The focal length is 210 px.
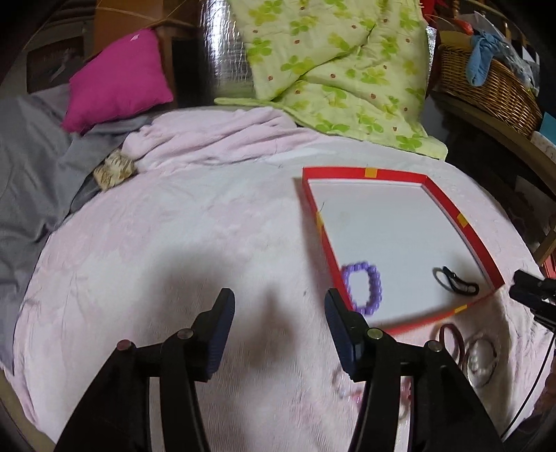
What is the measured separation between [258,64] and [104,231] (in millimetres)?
754

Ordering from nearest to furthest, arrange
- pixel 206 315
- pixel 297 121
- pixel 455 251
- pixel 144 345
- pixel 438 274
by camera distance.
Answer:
1. pixel 206 315
2. pixel 144 345
3. pixel 438 274
4. pixel 455 251
5. pixel 297 121

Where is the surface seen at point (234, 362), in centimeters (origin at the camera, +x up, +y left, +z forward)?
(-10.6, 3.7, 15.7)

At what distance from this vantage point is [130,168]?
405 mm

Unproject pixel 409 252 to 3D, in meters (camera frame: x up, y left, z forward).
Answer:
(-0.017, -0.170, 0.238)

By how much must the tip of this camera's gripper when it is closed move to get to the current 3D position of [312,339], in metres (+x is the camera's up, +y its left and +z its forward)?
(-0.055, -0.032, 0.045)

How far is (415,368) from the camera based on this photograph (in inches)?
2.38

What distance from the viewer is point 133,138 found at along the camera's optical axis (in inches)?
16.50

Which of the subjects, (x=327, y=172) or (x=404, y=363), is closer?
(x=404, y=363)

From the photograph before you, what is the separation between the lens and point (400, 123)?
610 millimetres

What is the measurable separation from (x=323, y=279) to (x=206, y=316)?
0.154 meters

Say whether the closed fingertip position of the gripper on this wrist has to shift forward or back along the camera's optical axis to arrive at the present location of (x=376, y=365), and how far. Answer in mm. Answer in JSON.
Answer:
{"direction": "back", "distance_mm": 72}

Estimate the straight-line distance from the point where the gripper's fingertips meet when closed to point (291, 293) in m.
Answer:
0.082

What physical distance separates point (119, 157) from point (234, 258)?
1.440 feet

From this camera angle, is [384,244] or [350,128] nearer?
[384,244]

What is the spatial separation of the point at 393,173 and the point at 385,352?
1.197 feet

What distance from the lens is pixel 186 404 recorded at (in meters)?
0.043

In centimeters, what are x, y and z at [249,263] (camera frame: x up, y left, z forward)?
(-2.7, 3.1, 23.2)

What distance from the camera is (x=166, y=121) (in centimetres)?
45.7

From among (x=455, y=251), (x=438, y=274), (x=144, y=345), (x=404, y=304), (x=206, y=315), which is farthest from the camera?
(x=455, y=251)

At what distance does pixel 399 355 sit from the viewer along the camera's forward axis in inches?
2.41

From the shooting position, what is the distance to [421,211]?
0.299m

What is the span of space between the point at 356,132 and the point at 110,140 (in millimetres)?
706

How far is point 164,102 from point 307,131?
44.5 centimetres

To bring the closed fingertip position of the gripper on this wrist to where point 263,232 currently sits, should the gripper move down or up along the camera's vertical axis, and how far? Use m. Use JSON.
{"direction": "up", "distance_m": 0.042}

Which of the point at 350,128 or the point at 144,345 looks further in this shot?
the point at 350,128

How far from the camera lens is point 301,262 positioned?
0.776 ft
